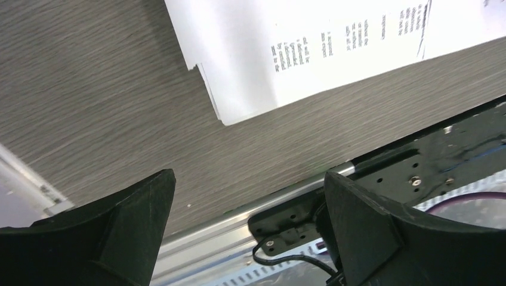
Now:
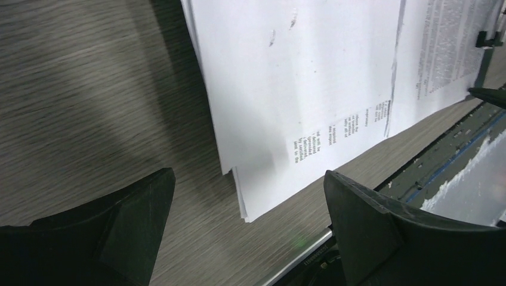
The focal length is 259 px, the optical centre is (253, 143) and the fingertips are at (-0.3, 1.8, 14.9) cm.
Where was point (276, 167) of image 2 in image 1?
[249, 72]
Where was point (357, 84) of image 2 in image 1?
out of view
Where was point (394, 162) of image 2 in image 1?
[457, 100]
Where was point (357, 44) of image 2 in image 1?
out of view
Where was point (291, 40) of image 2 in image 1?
out of view
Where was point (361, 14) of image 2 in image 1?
out of view
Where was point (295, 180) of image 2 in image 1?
[279, 92]
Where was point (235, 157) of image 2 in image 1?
[198, 53]
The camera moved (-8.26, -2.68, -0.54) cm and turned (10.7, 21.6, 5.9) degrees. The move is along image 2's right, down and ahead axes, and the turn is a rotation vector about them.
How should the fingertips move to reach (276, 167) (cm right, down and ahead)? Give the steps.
In image 1: (249, 72)
Lens distortion: small
Corrected for the turn = (249, 72) rotated by (-10.7, -21.6, -5.9) degrees = (142, 125)
Shift in x = 142 - 276 = -134 px
Pixels from centre = 142 - 253 = -111 px
Depth = (focal length · move right - pixels from centre · move ahead) / shift = (259 · (-8.26) - (-111) · (-0.54)) / (-134) = (-2139.34 - 59.94) / (-134) = -2199.28 / (-134) = 16.4 cm
Right of the camera = (x - centre x) · depth / focal length = (276 - 253) · 16.4 / 259 = 1.5 cm
Down from the camera = (y - centre y) · depth / focal length = (167 - 143) · 16.4 / 259 = 1.5 cm
Offset = (right, down, depth) - fingertips = (1.5, 1.5, 16.4) - (-0.3, 1.8, 14.9) = (1.8, -0.3, 1.5) cm
Would the fingertips close on that exact spot? maybe
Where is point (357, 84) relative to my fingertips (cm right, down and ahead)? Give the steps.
In image 1: out of view, so can't triangulate
Estimated depth ≈ 18.8 cm
Right of the camera ≈ 7.7 cm
Down from the camera ≈ -4.3 cm
Offset = (right, down, depth) - fingertips = (7.7, -4.3, 18.8) - (-0.3, 1.8, 14.9) = (8.0, -6.1, 3.9) cm
Would the fingertips close on that exact spot? no
